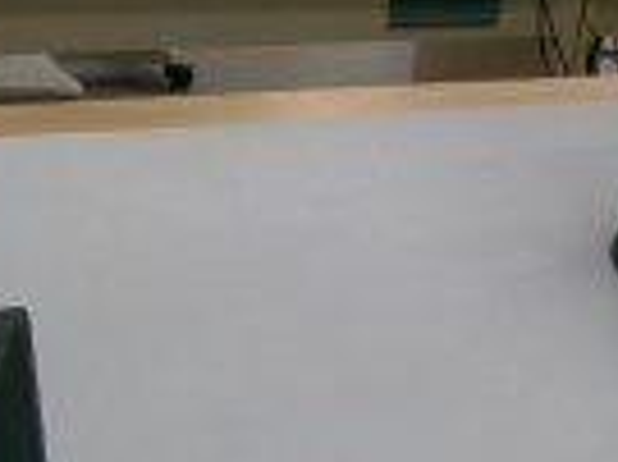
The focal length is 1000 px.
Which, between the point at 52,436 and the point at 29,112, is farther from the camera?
the point at 29,112

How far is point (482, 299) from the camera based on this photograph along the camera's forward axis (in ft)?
1.140

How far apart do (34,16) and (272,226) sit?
1.191 m

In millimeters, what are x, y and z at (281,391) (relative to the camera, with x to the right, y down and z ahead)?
(-8, 48, 293)

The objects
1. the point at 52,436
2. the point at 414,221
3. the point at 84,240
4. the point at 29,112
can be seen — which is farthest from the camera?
the point at 29,112

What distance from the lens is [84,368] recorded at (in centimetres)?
29.9

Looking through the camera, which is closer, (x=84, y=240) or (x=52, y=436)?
(x=52, y=436)

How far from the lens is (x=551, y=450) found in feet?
0.898

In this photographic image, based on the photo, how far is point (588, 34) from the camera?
5.906ft

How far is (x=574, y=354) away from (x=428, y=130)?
0.200m

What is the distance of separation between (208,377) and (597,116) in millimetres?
317

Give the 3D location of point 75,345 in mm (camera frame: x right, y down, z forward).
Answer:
(-71, 35, 309)

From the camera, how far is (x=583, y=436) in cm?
28.0

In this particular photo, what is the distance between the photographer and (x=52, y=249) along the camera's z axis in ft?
1.192

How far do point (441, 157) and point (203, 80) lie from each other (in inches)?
74.36

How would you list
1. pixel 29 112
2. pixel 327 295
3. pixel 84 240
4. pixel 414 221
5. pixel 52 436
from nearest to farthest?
pixel 52 436 < pixel 327 295 < pixel 84 240 < pixel 414 221 < pixel 29 112

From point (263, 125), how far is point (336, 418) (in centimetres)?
23.0

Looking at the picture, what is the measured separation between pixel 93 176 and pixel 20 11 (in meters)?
1.128

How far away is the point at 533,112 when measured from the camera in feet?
1.736

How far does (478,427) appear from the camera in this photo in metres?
0.282

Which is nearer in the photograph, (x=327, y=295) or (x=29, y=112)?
(x=327, y=295)

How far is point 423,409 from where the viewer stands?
0.289 m

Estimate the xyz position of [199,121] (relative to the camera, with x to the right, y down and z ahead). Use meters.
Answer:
(-0.056, -0.057, 0.532)
